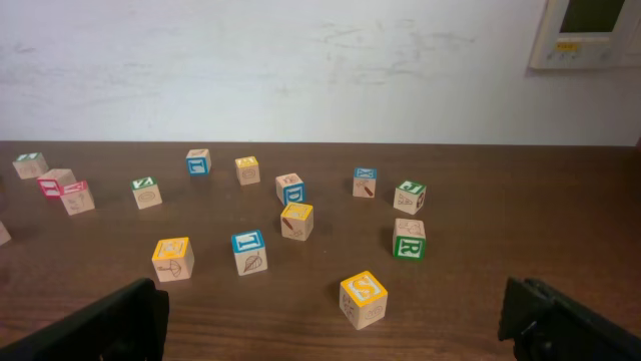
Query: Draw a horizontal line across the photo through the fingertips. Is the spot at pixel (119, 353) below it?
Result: Yes
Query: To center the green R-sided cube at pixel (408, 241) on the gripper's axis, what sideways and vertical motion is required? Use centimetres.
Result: Right: 9.2 cm, down: 12.7 cm
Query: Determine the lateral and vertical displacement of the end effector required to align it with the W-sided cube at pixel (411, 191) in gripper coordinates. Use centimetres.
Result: Right: 11.5 cm, down: 11.1 cm
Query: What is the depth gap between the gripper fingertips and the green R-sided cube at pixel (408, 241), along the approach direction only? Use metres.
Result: 0.208 m
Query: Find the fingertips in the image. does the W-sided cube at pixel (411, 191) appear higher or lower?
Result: Higher
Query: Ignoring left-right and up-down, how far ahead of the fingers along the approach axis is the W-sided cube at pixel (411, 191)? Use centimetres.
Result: 29.4 cm
